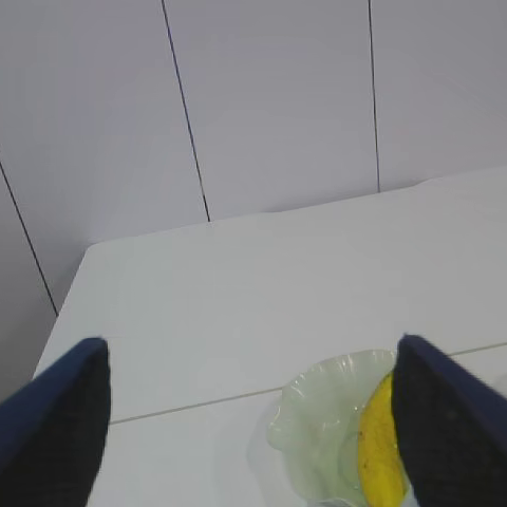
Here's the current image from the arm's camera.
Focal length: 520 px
From what the wrist cam shows, up or down to be dead-on the banana at (379,464)?

down

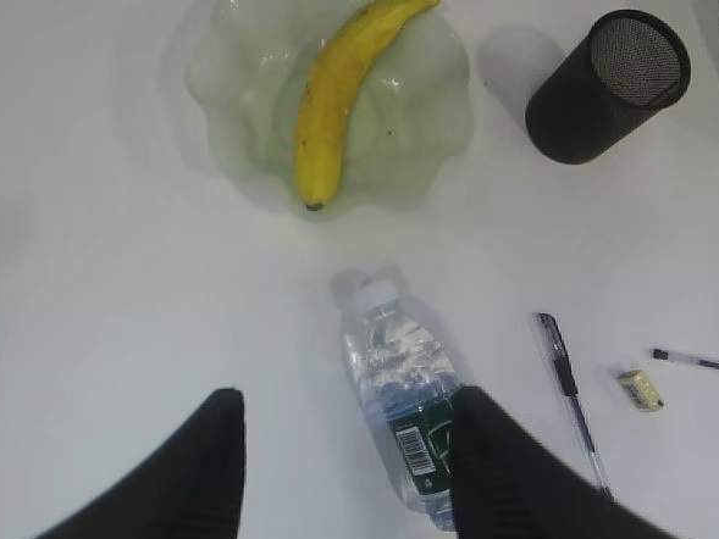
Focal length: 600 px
From what the wrist cam shows, up or down to be dead-on the banana at (341,67)?

up

